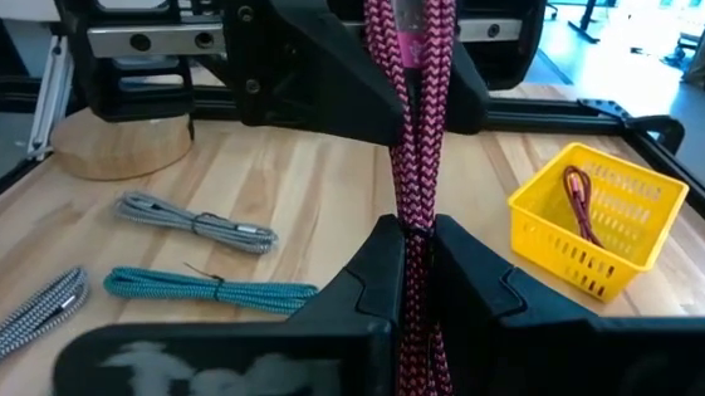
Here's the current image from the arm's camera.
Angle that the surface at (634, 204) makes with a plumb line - 26 degrees
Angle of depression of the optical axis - 38 degrees
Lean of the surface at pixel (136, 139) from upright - 86 degrees
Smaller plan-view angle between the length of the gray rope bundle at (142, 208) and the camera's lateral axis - 22 degrees
